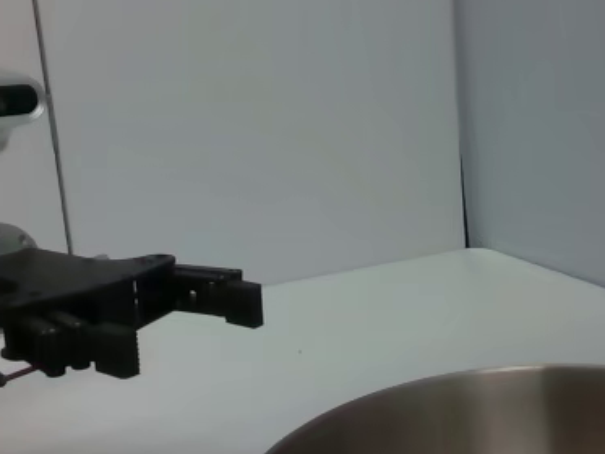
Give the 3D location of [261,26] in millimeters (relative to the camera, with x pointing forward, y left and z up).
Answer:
(913, 38, 188)

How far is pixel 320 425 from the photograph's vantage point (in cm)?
39.0

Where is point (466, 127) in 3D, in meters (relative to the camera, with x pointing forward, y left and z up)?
(1.002, -0.168, 0.103)

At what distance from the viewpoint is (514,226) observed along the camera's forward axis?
0.952 metres

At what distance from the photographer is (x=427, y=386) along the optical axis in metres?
0.412

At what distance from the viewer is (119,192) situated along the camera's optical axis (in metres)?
0.900

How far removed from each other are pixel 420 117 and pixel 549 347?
33.9 cm

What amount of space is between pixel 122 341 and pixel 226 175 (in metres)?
0.512

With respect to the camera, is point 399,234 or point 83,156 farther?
point 399,234

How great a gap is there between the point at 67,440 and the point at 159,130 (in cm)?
34.7

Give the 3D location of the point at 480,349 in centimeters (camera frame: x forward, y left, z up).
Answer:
(72.9, -13.2, -9.1)

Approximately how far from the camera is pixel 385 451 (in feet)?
1.312

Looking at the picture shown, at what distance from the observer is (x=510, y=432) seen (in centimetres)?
41.0

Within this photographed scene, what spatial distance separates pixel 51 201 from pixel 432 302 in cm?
34.9

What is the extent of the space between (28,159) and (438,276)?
392 millimetres

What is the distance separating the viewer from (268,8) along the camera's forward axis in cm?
91.3

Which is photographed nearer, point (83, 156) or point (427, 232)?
point (83, 156)

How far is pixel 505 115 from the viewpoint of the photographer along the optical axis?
0.935m

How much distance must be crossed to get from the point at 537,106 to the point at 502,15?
3.75 inches

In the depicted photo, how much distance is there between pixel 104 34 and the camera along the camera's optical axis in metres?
0.868
